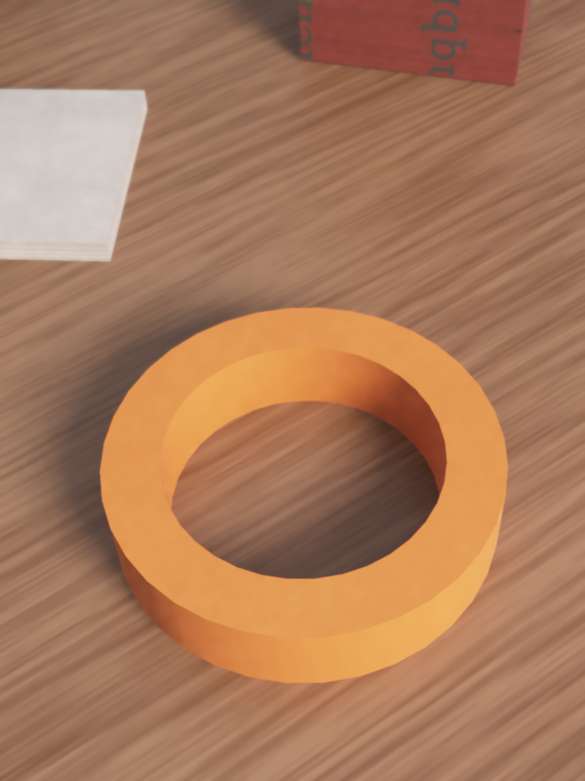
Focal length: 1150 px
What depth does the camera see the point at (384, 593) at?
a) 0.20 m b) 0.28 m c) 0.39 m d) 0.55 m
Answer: b
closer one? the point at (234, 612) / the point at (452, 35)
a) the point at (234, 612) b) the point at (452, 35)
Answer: a
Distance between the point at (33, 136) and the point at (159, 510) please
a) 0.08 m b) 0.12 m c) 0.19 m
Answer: c
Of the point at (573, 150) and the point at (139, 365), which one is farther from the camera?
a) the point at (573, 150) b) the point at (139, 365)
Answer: a
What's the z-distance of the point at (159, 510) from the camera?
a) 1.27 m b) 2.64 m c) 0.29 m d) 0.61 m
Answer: c
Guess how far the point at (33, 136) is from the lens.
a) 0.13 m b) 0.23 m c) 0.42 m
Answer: c
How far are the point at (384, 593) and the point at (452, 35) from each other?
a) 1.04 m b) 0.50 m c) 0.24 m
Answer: c
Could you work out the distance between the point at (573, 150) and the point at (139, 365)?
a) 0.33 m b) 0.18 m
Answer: b
